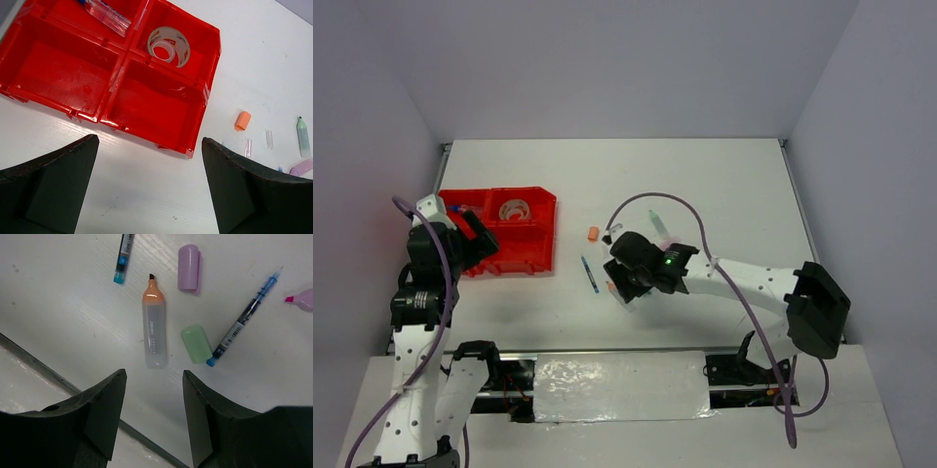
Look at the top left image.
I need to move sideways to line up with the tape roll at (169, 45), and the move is 29 mm to the right.
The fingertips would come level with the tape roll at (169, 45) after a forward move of 280 mm.
